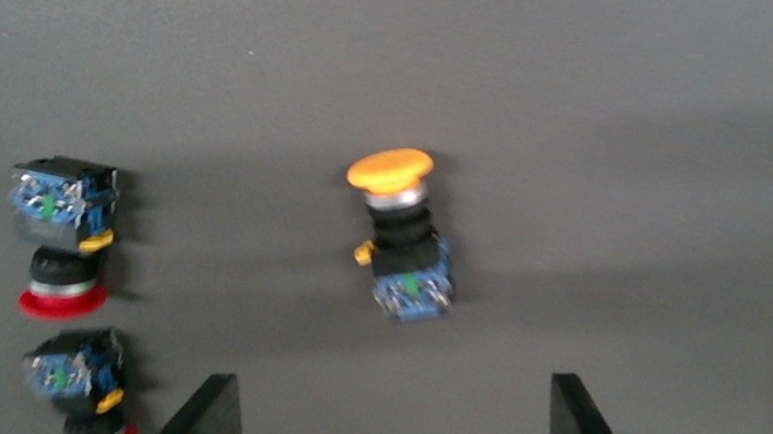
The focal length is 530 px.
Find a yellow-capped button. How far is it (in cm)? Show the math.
Pixel: (390, 172)
Edges: (350, 182), (431, 162)
Size in the image = √((431 - 350)² + (182 - 162)²) = 83 px
Real size ≈ 3.8 cm
Depth = focal length · real size / size in the image = 530 · 3.8 / 83 = 24.3 cm
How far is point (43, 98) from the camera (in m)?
0.264
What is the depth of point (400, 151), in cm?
25.8
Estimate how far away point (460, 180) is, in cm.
26.4
